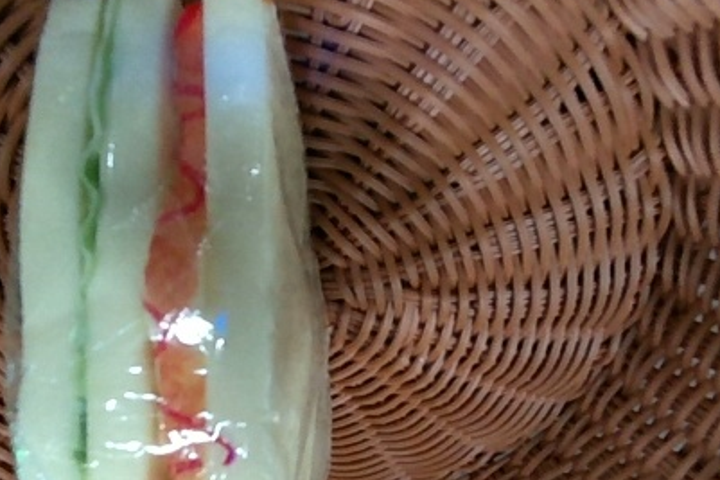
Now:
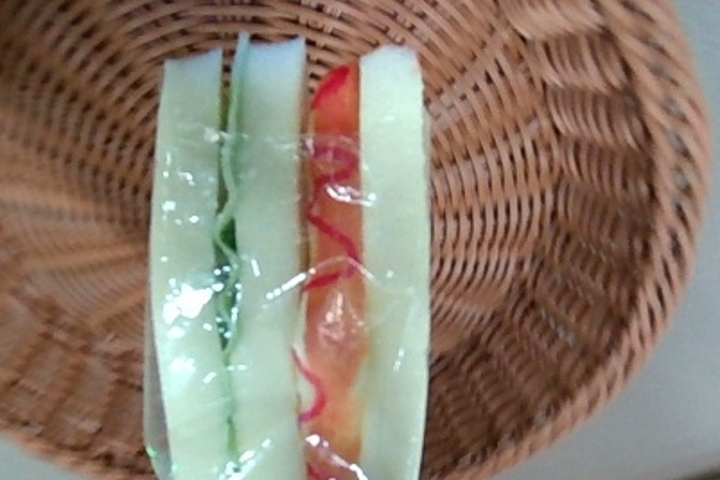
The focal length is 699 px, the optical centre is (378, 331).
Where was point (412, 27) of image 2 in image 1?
[475, 23]
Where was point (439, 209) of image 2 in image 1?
[504, 275]
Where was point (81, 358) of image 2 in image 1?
hidden
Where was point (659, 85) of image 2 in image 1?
out of view
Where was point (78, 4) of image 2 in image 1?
out of view
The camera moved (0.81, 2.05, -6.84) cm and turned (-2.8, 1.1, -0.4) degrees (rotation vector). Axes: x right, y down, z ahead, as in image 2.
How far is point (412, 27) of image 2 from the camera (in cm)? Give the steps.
In image 1: (475, 23)
Lens distortion: small
With the camera's turn undone = (475, 23) rotated by (2.8, -1.1, 0.4) degrees = (466, -17)
Disparity in x = 466 - 412 = 54 px
Pixels from centre = 466 - 378 = 88 px
Depth = (focal length × move right - pixels from centre × move ahead) / disparity = (699 × 0.81 - 88 × (-6.84)) / 54 = (566.19 - (-601.92)) / 54 = 1168.11 / 54 = 21.6 cm
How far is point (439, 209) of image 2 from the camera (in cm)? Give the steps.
In image 1: (504, 275)
Lens distortion: small
With the camera's turn undone = (504, 275) rotated by (2.8, -1.1, 0.4) degrees = (491, 242)
Disparity in x = 491 - 439 = 52 px
Pixels from centre = 491 - 378 = 113 px
Depth = (focal length × move right - pixels from centre × move ahead) / disparity = (699 × 0.81 - 113 × (-6.84)) / 52 = (566.19 - (-772.92)) / 52 = 1339.11 / 52 = 25.8 cm
